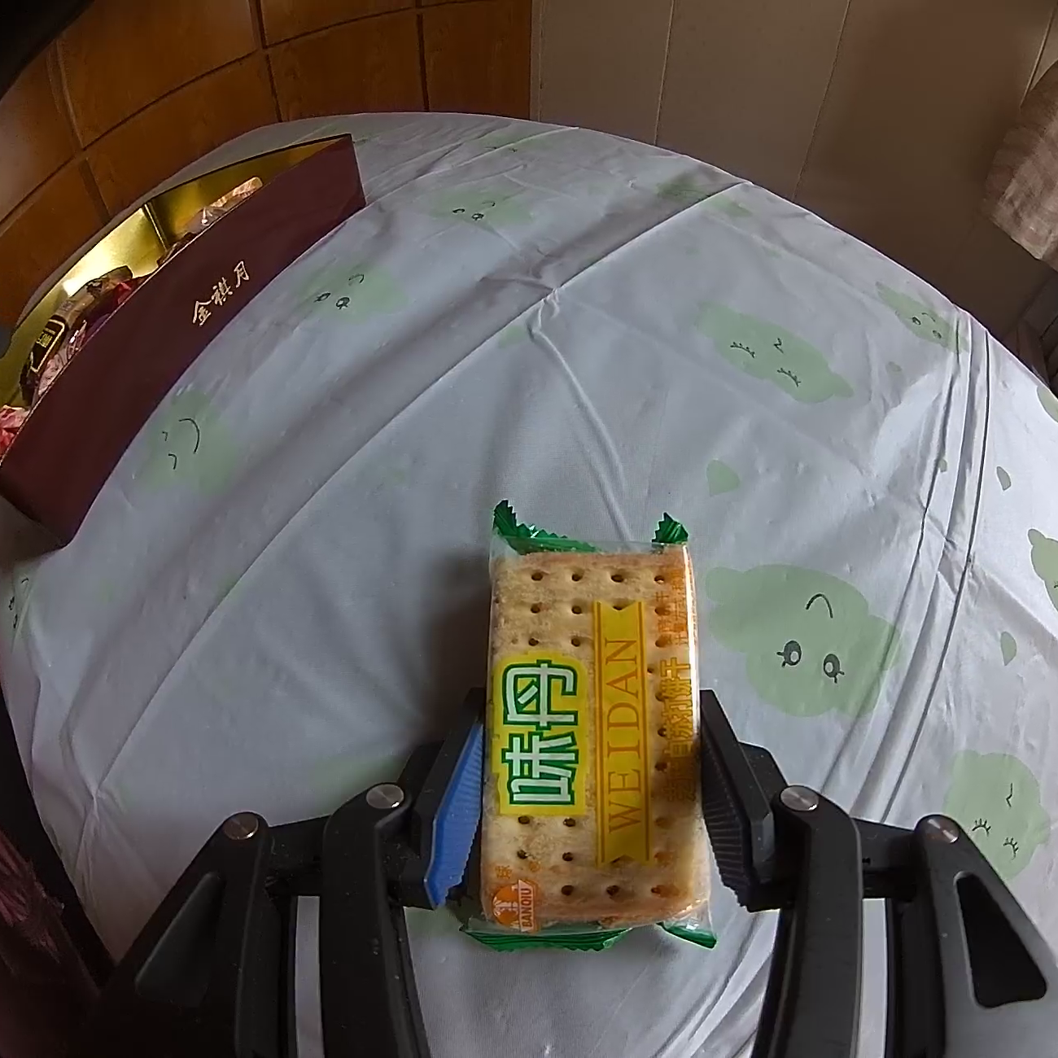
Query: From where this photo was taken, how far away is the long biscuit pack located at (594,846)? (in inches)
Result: around 3.5 in
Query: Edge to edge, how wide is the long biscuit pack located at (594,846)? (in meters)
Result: around 0.044 m
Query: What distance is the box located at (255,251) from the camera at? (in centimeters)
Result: around 16.9 cm
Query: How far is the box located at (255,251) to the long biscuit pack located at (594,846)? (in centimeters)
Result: around 28.3 cm
